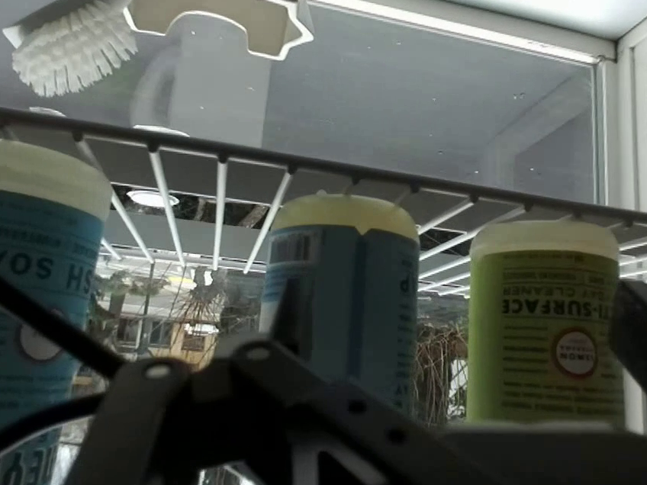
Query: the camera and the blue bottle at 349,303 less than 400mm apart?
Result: yes
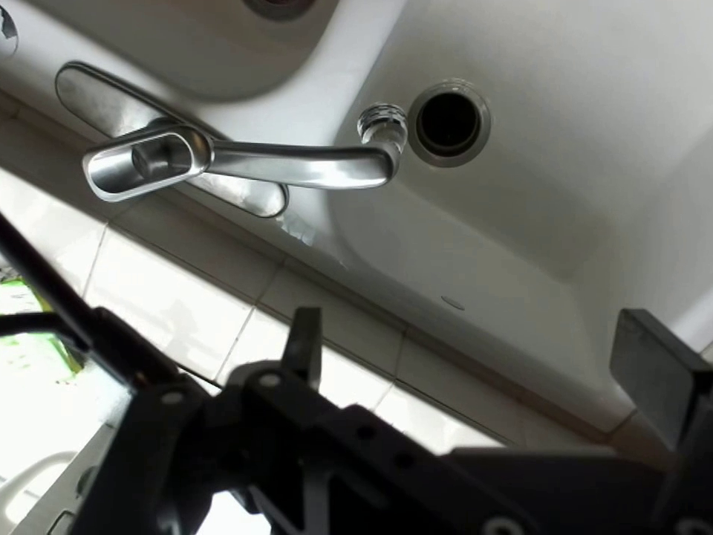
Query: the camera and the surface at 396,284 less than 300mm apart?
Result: no
